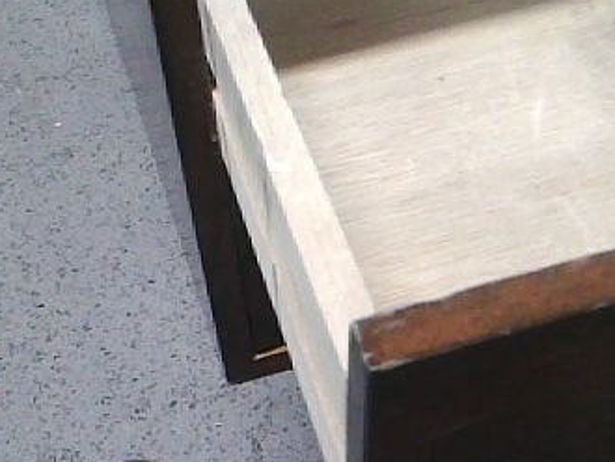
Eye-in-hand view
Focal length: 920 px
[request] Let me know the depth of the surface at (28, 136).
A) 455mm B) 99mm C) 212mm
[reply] A
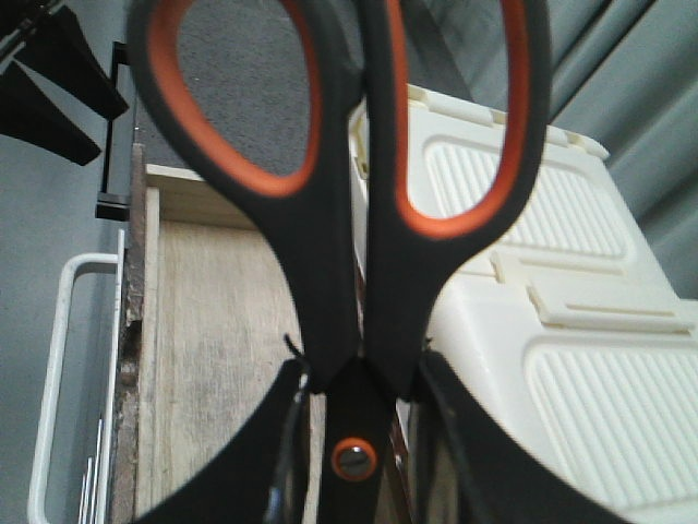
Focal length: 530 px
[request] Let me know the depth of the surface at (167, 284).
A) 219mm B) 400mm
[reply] B
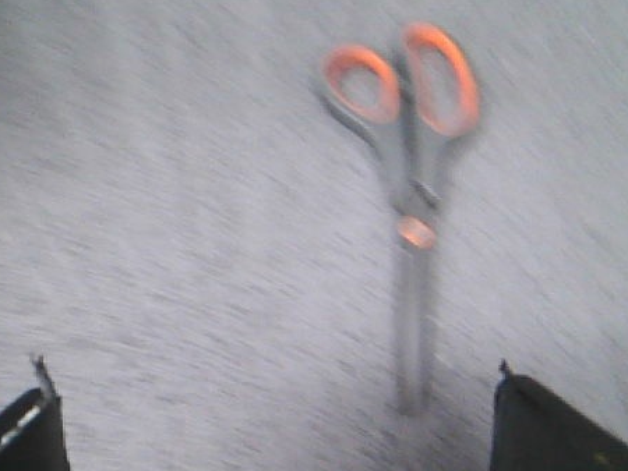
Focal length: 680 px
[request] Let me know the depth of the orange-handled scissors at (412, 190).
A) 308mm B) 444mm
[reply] A
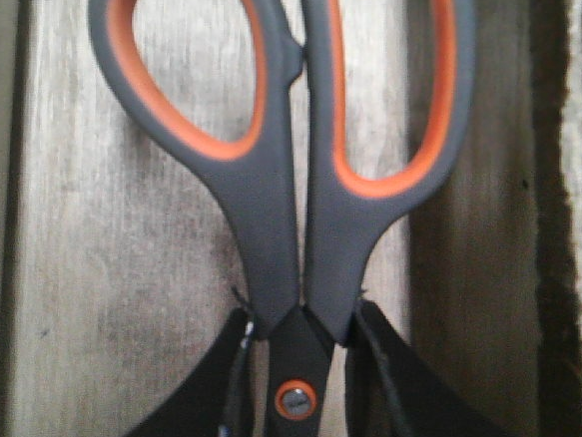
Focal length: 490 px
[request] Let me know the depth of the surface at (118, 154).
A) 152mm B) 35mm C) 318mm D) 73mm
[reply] A
